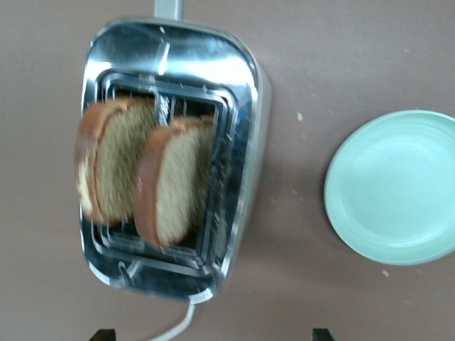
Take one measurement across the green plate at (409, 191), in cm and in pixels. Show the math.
Physical size ~ 19.8 cm
Edges: (409, 111), (409, 264)
Apparent size = 264 - 111 = 153 px
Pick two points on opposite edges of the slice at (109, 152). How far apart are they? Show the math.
Physical size ~ 10.2 cm
Edges: (93, 221), (123, 98)
Apparent size = sqrt((123 - 93)**2 + (221 - 98)**2) = 127 px
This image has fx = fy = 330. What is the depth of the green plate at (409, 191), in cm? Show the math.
Distance = focal length * physical size / apparent size = 330 * 19.8 / 153 = 42.7 cm
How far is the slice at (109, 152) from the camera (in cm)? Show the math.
Distance = focal length * physical size / apparent size = 330 * 10.2 / 127 = 26.5 cm
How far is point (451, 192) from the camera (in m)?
0.420
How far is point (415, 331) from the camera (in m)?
0.495
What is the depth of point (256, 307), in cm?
52.3
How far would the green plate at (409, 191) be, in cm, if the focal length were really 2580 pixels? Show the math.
Distance = focal length * physical size / apparent size = 2580 * 19.8 / 153 = 333.9 cm
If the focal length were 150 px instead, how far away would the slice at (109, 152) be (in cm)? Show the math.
Distance = focal length * physical size / apparent size = 150 * 10.2 / 127 = 12.0 cm
